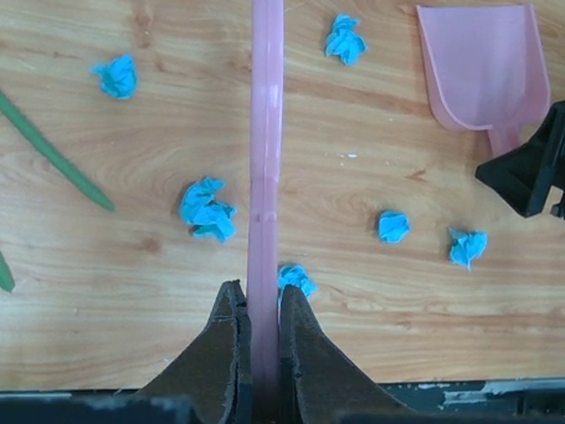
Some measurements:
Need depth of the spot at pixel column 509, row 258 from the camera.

Estimated at 57.5 centimetres.

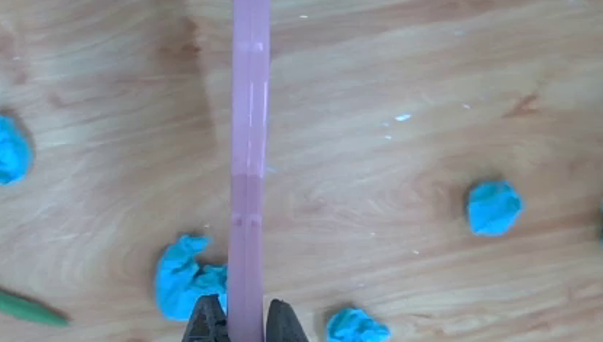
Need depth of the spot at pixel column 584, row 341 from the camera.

Estimated at 42.4 centimetres.

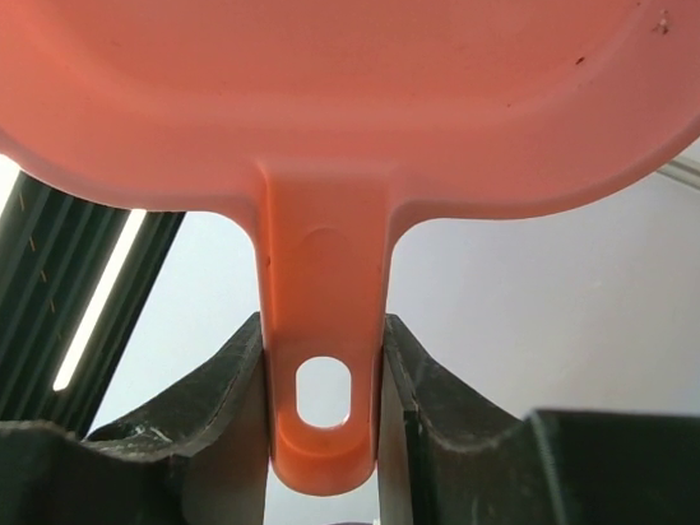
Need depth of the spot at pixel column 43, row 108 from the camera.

Estimated at 9.7 centimetres.

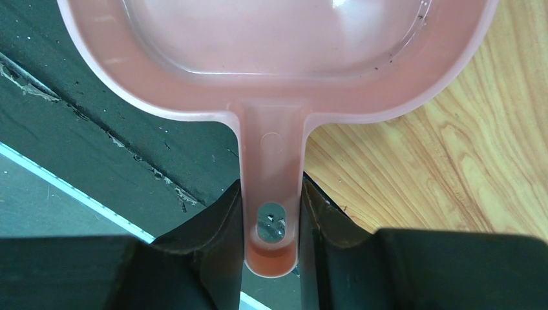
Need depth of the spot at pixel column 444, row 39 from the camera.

Estimated at 10.1 centimetres.

